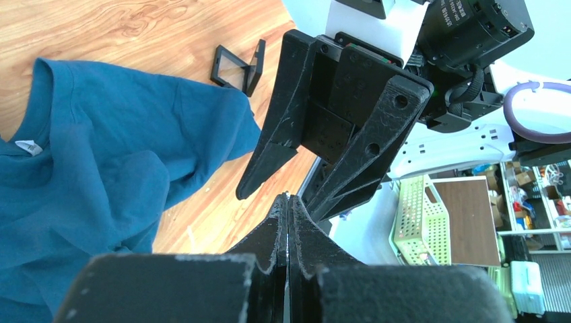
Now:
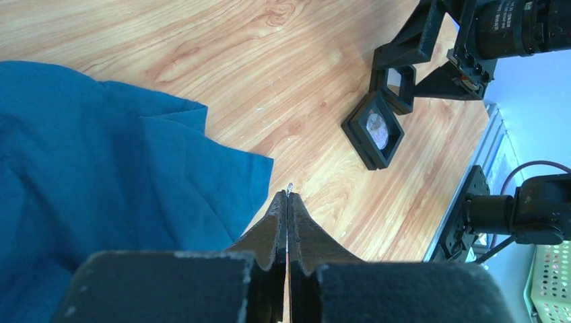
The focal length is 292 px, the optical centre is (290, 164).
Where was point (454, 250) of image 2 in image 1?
[315, 204]
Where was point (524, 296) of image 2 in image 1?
[389, 242]
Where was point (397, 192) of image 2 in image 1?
hidden
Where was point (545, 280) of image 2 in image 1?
[402, 226]
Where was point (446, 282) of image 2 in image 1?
on the gripper
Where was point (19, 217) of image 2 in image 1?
out of view
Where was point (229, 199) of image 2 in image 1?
[95, 158]
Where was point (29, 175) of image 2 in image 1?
out of view
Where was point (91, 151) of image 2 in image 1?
out of view
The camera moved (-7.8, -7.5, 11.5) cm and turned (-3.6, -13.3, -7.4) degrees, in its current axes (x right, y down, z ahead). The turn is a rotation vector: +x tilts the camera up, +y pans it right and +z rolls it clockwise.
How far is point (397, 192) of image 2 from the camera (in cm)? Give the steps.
In image 1: hidden, so can't triangulate
Depth ≈ 38.1 cm
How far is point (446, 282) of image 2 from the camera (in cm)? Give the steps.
In image 1: it moves with the camera, so can't triangulate
Depth ≈ 3.2 cm
